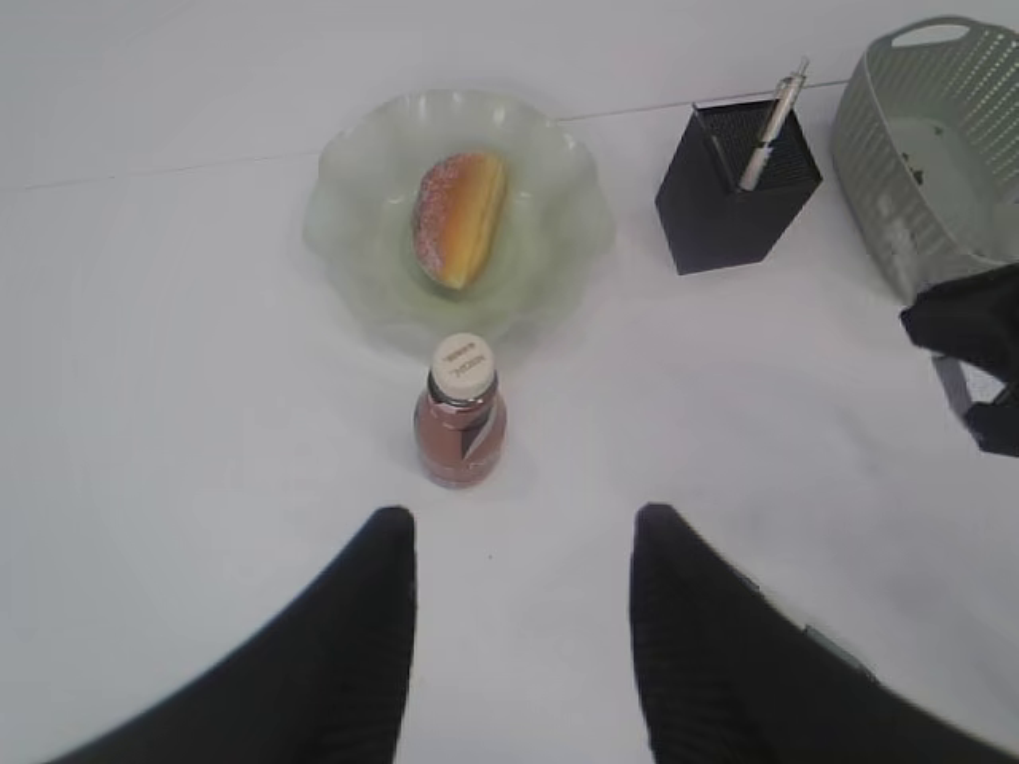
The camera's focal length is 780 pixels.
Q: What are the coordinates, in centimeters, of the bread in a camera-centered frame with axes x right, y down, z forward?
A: -3.8, -10.2, 54.9
